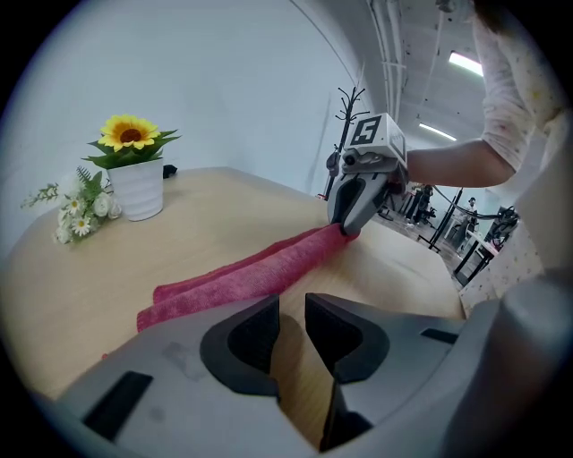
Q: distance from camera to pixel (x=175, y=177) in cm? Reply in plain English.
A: The camera's distance to pixel (x=175, y=177) comes out to 41 centimetres.
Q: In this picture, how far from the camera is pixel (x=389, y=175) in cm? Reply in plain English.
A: The depth of pixel (x=389, y=175) is 16 centimetres.
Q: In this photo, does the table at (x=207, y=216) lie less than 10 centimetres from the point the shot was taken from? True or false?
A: False.
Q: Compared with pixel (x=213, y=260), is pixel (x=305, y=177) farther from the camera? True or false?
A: True.
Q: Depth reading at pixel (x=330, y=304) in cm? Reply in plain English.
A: The depth of pixel (x=330, y=304) is 9 centimetres.
